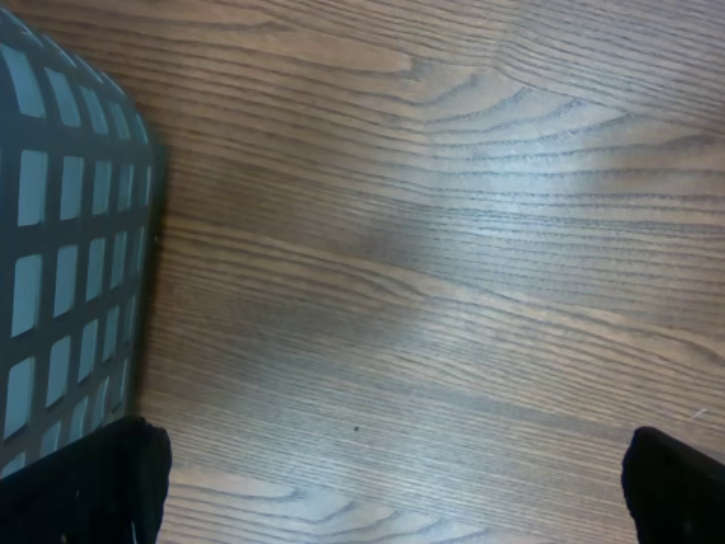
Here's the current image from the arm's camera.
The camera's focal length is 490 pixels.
proximity winner the spot at pixel (514, 53) vs the spot at pixel (623, 511)	the spot at pixel (514, 53)
direct distance the spot at pixel (313, 419)–the spot at pixel (470, 24)	26.0cm
the spot at pixel (470, 24) depth value	27.8cm
camera-to-spot at pixel (509, 337) distance	30.7cm
sensor-to-spot at pixel (385, 377) distance	31.6cm
Distance (the spot at pixel (378, 68), the spot at pixel (509, 337))	18.2cm
the spot at pixel (313, 419) observed depth	32.3cm
